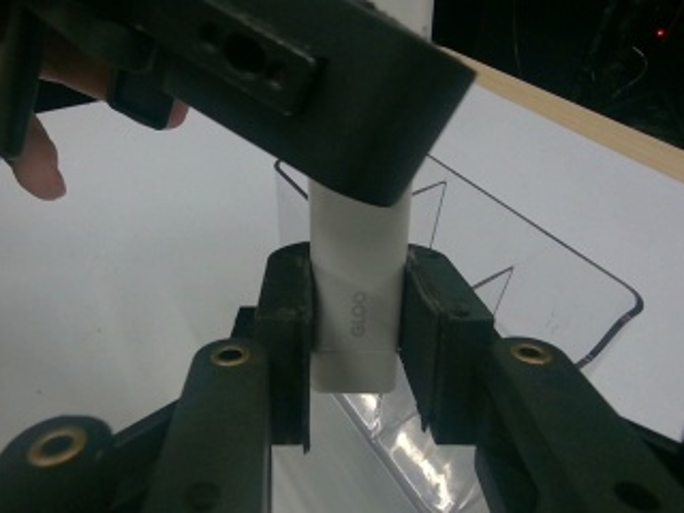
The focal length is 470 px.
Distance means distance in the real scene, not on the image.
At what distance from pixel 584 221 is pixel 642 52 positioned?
5.530 ft

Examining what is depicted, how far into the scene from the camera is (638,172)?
385 millimetres

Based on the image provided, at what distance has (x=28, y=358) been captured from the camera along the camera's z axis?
0.760 feet

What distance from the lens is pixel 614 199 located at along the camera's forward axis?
1.166 feet

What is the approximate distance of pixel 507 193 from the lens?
0.36m

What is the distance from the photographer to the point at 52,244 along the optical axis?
0.30 metres

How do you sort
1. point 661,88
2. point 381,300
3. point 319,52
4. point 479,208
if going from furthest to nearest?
point 661,88 → point 479,208 → point 381,300 → point 319,52

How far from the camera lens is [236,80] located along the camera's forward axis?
0.212ft

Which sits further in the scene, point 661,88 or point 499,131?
point 661,88

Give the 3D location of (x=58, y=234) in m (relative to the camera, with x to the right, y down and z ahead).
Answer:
(-0.195, -0.015, 0.306)

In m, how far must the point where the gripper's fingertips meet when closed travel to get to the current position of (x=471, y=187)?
0.10

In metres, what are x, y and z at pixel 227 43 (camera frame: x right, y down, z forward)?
(-0.016, -0.030, 0.064)

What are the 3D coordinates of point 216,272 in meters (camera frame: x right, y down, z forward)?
(-0.078, 0.010, 0.285)

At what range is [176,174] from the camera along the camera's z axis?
36.5 cm

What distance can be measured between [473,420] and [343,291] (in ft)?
0.11

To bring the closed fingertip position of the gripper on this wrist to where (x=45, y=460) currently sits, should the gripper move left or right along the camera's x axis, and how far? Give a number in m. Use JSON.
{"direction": "left", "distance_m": 0.036}

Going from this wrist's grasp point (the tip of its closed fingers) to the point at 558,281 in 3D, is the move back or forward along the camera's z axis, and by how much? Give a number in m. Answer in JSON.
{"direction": "forward", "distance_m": 0.050}

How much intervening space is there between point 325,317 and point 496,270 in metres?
0.11

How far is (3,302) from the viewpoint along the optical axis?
0.850ft

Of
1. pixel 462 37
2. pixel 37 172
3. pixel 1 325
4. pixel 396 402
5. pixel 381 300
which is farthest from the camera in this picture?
pixel 462 37

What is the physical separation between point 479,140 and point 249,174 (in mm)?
206

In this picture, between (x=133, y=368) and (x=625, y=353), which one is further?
(x=625, y=353)

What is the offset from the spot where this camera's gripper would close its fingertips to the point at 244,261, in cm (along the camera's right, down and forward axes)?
(-6.4, -0.5, 18.2)

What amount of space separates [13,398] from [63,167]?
0.719 ft

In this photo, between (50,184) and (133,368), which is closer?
(50,184)

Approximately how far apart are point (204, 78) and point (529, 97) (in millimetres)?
535

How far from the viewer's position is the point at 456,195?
0.19 meters
